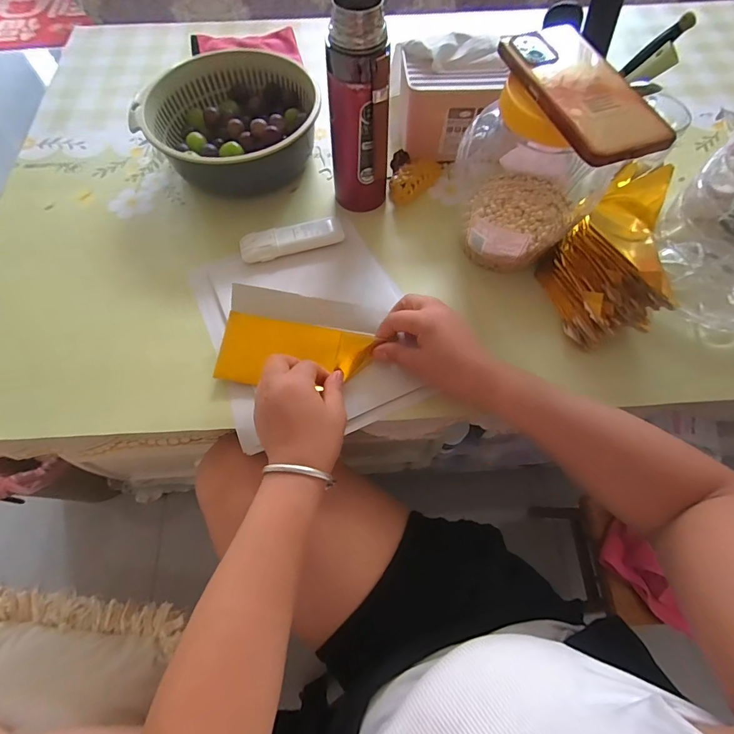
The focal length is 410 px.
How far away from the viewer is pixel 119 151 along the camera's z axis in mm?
600

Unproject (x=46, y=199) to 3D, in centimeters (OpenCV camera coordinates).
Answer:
(-43.2, -22.6, 55.5)

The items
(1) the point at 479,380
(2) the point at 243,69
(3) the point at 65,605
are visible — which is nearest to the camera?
(1) the point at 479,380

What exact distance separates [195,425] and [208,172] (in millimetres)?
335

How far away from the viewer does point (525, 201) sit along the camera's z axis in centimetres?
48.3

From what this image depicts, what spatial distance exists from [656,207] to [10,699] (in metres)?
0.868

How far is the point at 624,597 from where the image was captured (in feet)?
1.892

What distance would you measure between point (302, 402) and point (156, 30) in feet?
2.546

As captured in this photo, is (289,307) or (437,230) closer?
(289,307)

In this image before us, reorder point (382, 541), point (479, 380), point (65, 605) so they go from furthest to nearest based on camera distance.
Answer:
1. point (65, 605)
2. point (382, 541)
3. point (479, 380)

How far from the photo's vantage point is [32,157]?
59.6 centimetres

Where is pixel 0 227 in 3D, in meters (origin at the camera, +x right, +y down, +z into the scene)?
(-0.477, -0.181, 0.537)

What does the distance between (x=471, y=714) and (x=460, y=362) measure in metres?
0.253

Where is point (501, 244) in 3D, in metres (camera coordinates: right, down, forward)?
(0.145, -0.131, 0.442)

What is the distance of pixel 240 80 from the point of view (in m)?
0.596

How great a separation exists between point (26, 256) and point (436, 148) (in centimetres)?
54.3

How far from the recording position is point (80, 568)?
2.614ft

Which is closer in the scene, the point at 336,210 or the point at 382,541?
the point at 382,541

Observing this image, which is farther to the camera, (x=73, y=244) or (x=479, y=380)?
(x=73, y=244)

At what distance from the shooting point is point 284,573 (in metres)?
0.308

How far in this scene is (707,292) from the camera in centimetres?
45.9

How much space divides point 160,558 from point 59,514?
8.69 inches

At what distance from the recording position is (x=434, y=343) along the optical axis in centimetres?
39.1
